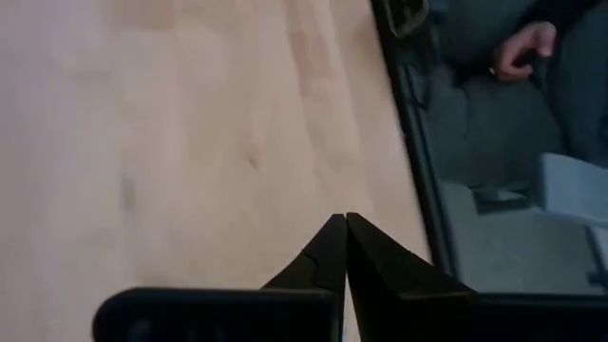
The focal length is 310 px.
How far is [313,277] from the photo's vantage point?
6.1 centimetres

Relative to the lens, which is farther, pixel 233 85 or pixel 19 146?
pixel 233 85

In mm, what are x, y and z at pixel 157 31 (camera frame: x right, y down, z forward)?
(-120, -114, 244)

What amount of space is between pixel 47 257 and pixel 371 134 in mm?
269

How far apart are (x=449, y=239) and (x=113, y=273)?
0.291 meters

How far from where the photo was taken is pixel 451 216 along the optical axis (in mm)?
313

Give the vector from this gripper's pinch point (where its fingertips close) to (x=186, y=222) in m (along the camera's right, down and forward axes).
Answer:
(-0.099, 0.017, 0.118)

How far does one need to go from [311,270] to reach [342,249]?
0.015m

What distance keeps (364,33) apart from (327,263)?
310 millimetres

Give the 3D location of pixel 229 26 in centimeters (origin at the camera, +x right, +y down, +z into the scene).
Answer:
(-6.8, -13.0, 26.8)

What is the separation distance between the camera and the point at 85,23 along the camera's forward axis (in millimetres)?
226

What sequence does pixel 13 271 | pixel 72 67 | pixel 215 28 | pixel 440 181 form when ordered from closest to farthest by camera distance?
pixel 13 271, pixel 72 67, pixel 215 28, pixel 440 181

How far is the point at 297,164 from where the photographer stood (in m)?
0.268

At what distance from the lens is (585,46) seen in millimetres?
512

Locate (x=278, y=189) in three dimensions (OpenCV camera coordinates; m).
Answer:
(-0.023, 0.013, 0.258)

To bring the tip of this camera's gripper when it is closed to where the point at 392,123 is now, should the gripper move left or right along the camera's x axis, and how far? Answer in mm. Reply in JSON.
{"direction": "right", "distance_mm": 78}

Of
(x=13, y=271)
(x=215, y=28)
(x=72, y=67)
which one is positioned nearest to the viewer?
(x=13, y=271)

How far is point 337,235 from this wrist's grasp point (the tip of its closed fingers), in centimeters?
2.4

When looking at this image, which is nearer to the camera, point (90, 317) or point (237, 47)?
point (90, 317)

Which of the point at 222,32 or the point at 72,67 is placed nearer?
the point at 72,67

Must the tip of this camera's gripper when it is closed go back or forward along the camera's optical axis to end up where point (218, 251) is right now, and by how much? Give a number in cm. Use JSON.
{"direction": "forward", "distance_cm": 12.2}

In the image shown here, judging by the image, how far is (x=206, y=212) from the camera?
234 mm

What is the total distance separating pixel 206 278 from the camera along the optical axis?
225 millimetres

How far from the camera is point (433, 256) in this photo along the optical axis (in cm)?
30.1

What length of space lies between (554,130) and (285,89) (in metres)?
0.563

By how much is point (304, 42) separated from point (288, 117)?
0.261 feet

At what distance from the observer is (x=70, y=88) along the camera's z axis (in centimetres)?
21.5
